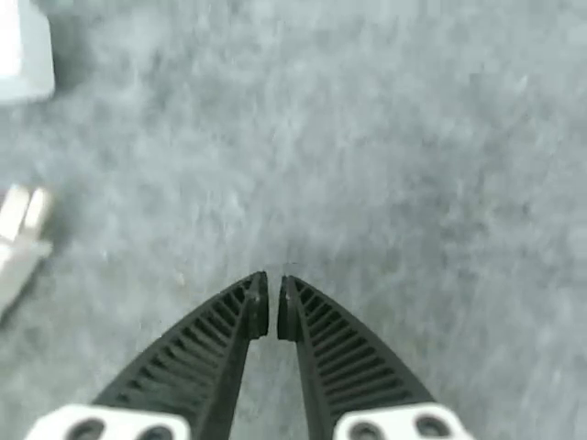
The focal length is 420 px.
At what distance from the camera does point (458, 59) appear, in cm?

It's roughly 17.7 cm from the lens.

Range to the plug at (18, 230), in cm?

Roughly 14.1 cm.

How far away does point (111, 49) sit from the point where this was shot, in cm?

About 16.6 cm from the camera.

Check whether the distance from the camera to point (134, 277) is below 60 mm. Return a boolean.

false

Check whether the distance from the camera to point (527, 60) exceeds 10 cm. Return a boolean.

true

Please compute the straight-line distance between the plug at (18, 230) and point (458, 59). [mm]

Somewhere around 182 mm.

